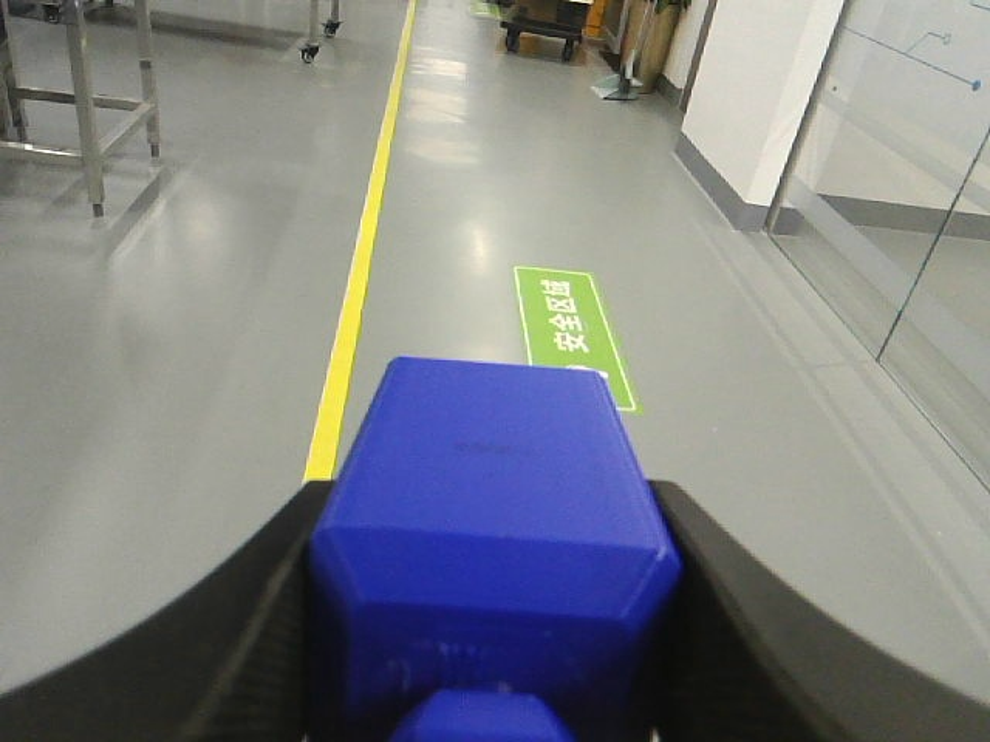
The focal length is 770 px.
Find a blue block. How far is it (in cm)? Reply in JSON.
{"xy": [492, 552], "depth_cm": 9.1}
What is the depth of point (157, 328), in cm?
192.6
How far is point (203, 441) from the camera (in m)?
1.605
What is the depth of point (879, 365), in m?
2.346
